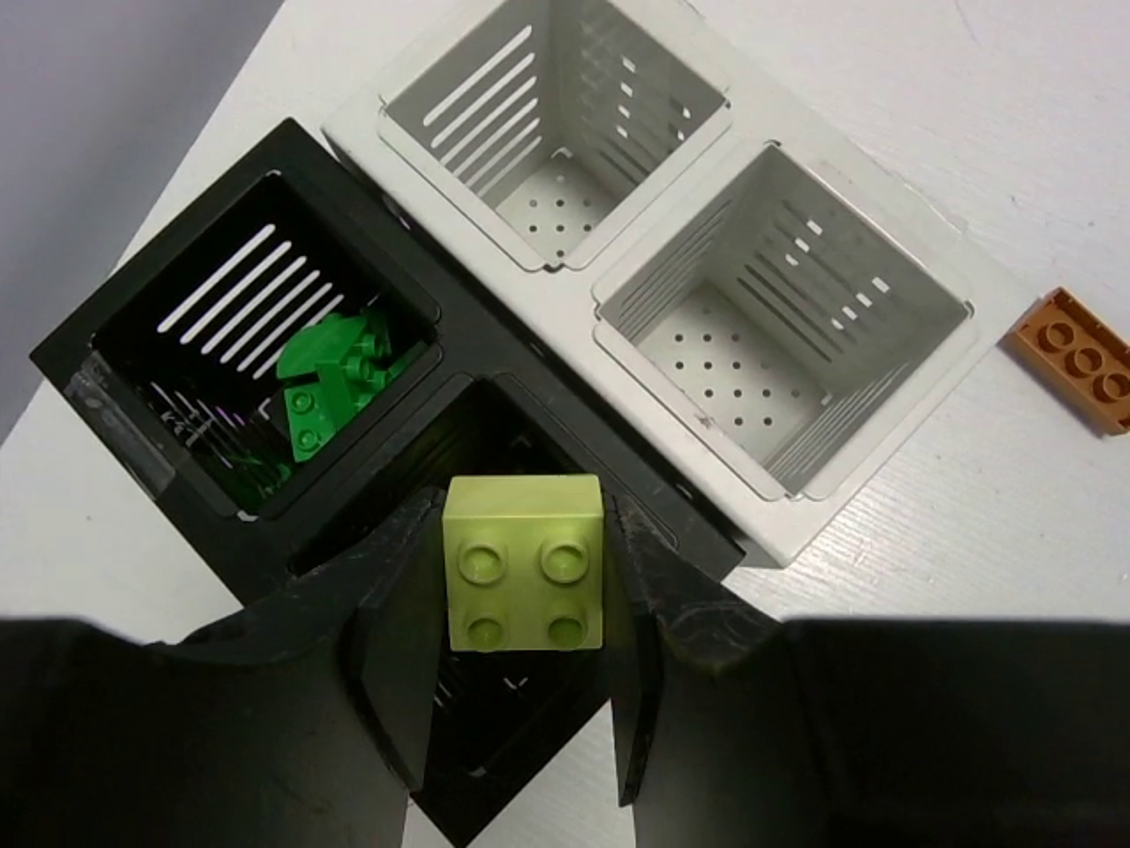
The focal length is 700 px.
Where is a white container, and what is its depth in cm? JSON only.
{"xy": [770, 304], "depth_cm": 27.9}
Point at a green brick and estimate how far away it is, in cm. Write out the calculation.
Location: (523, 537)
Edges: (522, 478), (525, 649)
Apparent span = √((525 − 522)² + (649 − 478)²) = 171 px
Actual span ≈ 3.4 cm
Depth = focal length × actual span / apparent span = 700 × 3.4 / 171 = 13.9 cm
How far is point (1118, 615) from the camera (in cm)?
29.8
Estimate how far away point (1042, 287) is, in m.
0.324
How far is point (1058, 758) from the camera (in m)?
0.030
